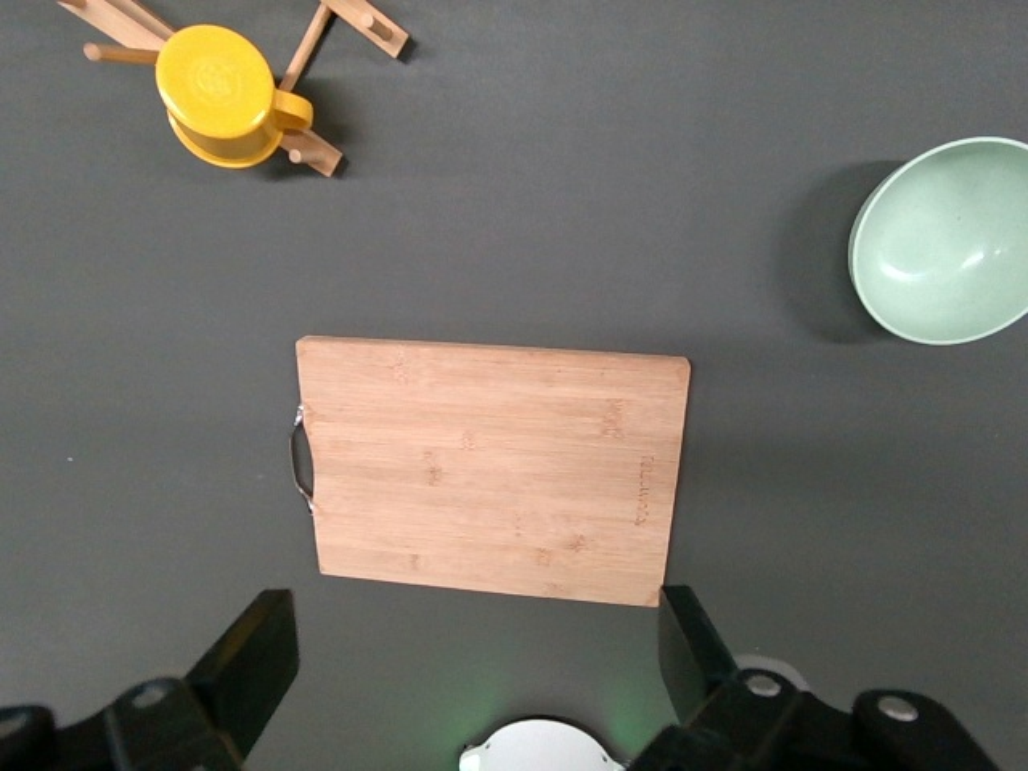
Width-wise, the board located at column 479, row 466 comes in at 12.7 inches.
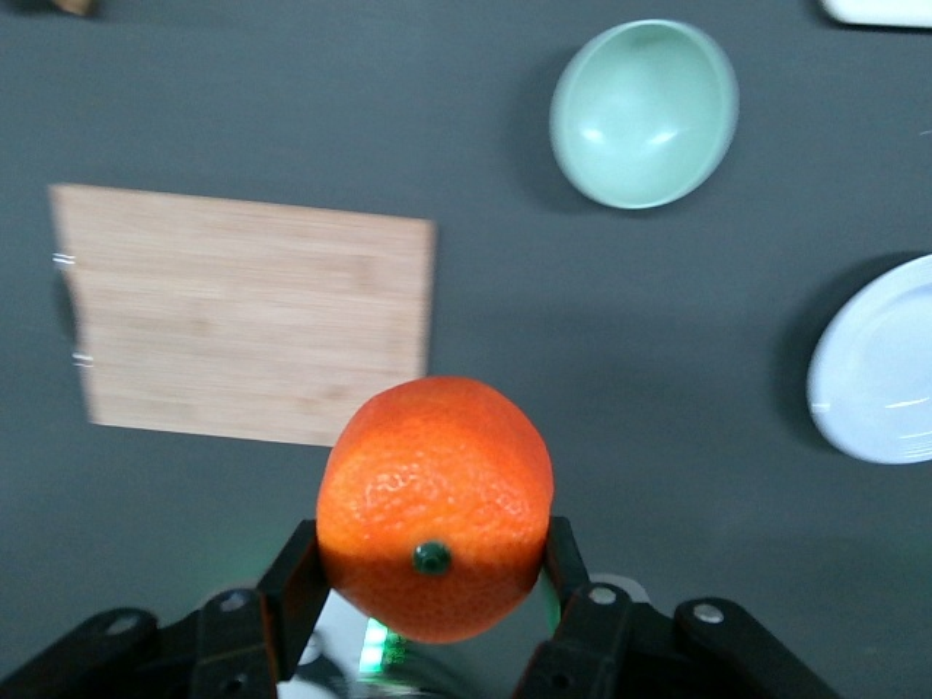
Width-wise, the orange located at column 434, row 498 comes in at 2.3 inches.
